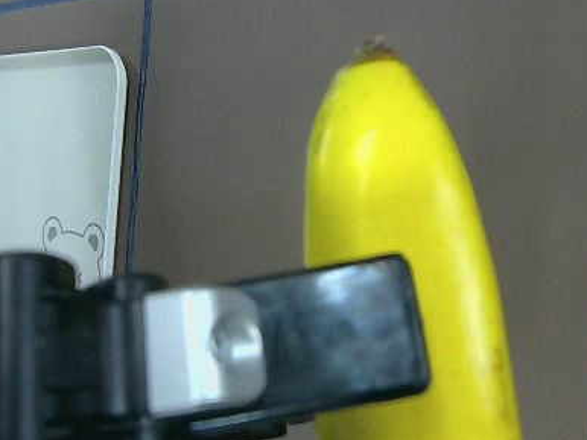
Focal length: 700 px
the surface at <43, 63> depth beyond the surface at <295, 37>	21 cm
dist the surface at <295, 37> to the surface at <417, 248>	38 cm
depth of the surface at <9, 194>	74 cm
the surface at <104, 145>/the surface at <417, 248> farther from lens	The surface at <104, 145>
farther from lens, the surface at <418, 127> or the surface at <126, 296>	The surface at <418, 127>
